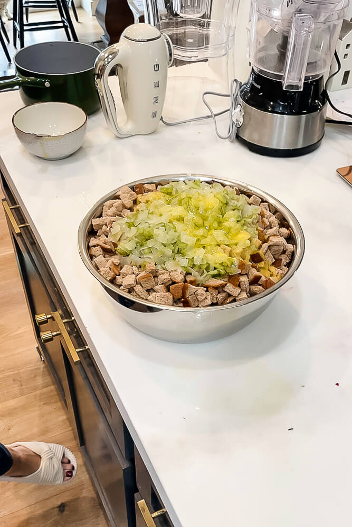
Which is nearer to us in this shot, the stainless steel mixing bowl seen at 192,316 or the brass hardware seen at 66,337?
Answer: the stainless steel mixing bowl
Which is nearer to us in this shot, the ceramic bowl seen at 50,128 or pixel 308,343?
Answer: pixel 308,343
Which is nearer to us in this shot, pixel 125,258 or pixel 213,143?
Answer: pixel 125,258
Tell me the distance from the viewpoint to pixel 30,191. Answer in m. Roughly is fine.
Answer: 1.5 metres
